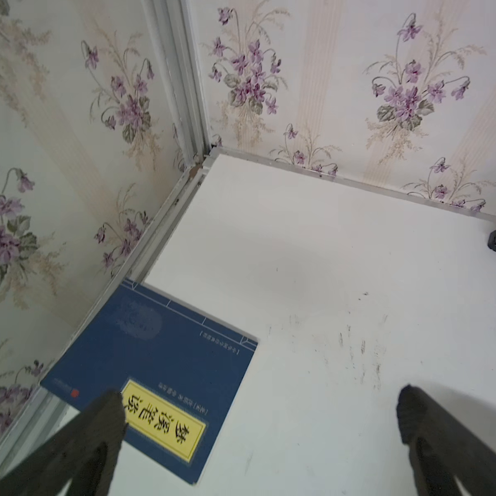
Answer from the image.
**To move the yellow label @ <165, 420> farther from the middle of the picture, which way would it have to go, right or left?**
left

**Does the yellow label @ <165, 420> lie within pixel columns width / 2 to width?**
no

